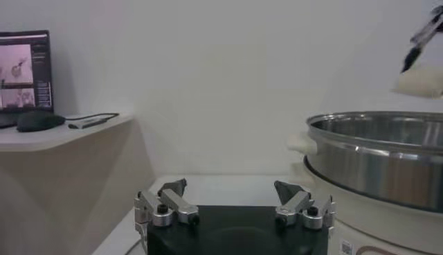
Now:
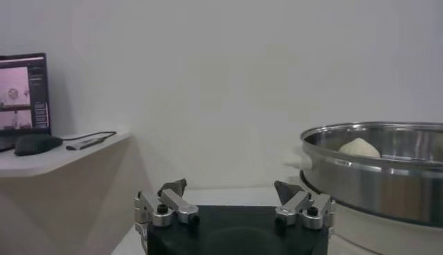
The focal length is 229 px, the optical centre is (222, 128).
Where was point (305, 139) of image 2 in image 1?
[311, 124]
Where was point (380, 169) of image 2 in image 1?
[388, 153]
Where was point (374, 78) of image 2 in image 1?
[384, 68]
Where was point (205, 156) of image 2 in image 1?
[208, 141]
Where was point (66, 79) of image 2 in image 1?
[70, 58]
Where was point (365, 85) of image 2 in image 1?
[373, 75]
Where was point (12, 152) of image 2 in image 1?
[15, 128]
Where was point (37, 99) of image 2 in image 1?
[40, 78]
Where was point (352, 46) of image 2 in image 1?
[363, 33]
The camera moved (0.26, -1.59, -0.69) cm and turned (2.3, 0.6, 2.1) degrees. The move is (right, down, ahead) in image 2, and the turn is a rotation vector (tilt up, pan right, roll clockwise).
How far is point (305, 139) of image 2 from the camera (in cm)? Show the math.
Same point in image 1: (311, 124)
Lens distortion: small
Corrected for the turn = (311, 124) rotated by (-2.3, -0.6, -2.1) degrees = (308, 130)
Shift in y = 130 - 139 = -9 px, too small to triangulate
Depth ≈ 42.5 cm
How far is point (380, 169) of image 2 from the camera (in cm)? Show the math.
Same point in image 1: (388, 153)
Lens distortion: small
Corrected for the turn = (388, 153) rotated by (-2.3, -0.6, -2.1) degrees = (386, 156)
Shift in y = 156 - 169 = -13 px
Pixels from centre = 156 - 128 = 28 px
Depth = (focal length · move down - pixels from centre · move ahead) / shift = (229 · (-1.59) - 28 · (-0.69)) / (-13) = (-364.11 - (-19.32)) / (-13) = -344.79 / (-13) = 26.5 cm
